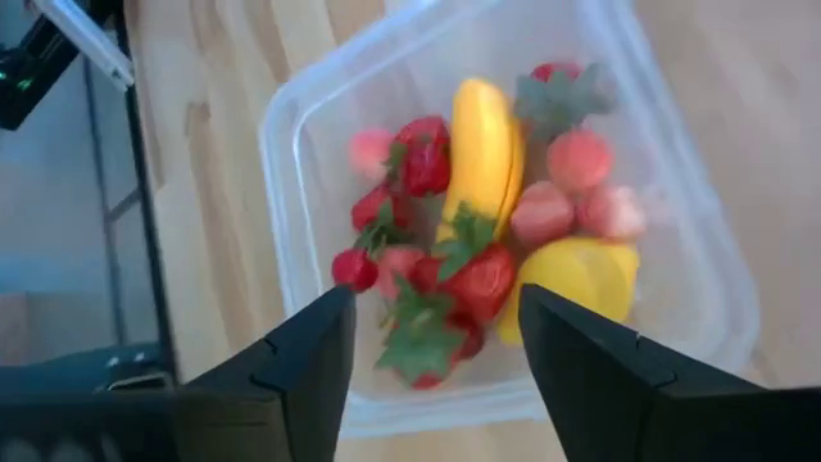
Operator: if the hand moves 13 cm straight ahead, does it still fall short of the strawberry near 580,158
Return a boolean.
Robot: false
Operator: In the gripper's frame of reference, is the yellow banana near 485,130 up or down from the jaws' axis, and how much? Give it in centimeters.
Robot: 3.2 up
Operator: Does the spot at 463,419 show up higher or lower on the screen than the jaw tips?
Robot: lower
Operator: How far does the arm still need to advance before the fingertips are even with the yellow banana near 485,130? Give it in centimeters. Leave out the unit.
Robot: 9.9
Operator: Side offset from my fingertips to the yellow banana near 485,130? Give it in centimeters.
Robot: 2.4 to the right
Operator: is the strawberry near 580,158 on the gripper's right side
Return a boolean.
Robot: true
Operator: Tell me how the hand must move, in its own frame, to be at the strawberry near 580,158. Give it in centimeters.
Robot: 6.3 to the right; 2.2 up; 8.2 forward
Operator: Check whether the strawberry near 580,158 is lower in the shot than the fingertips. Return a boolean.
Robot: false
